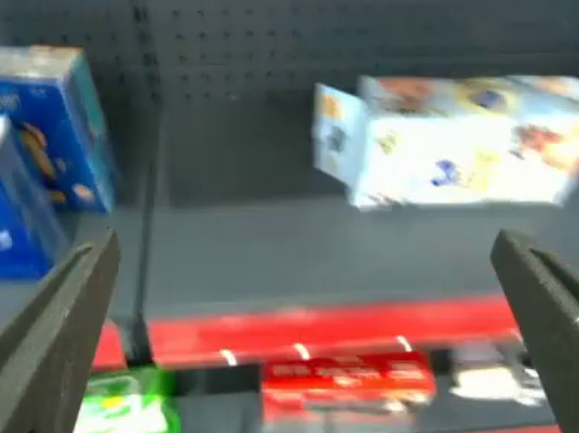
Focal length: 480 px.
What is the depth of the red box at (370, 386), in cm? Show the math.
Real span ≈ 23.9 cm
Edge pixels: (261, 393), (433, 382)
Span in the image = √((433 − 261)² + (393 − 382)²) = 172 px
Distance = focal length × real span / span in the image = 480 × 23.9 / 172 = 66.7 cm
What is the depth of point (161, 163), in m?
0.515
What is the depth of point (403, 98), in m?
0.408
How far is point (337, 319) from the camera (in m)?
0.408
